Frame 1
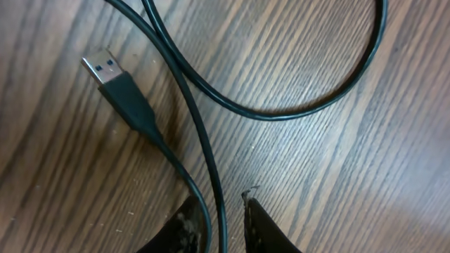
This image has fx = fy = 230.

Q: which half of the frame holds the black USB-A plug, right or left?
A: left
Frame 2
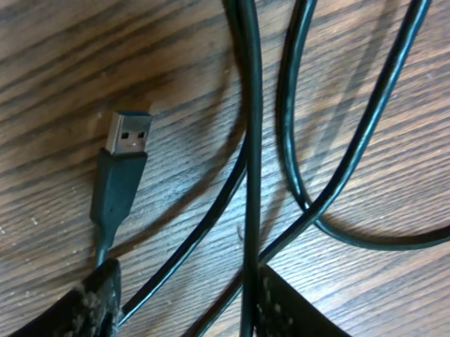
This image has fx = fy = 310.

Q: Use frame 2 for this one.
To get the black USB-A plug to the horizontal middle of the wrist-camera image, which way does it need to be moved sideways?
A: right
